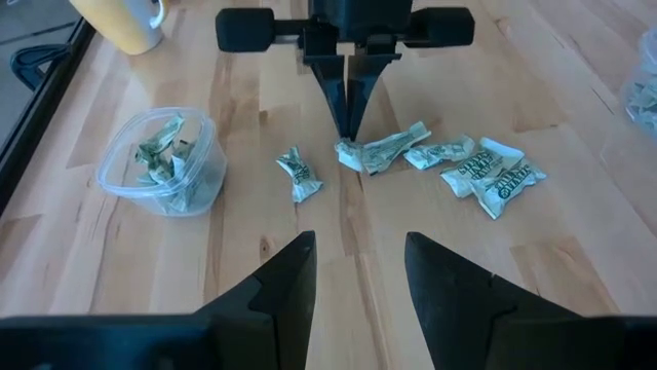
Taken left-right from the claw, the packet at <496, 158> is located 0.115 m right.
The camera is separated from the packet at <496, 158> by 0.253 m.
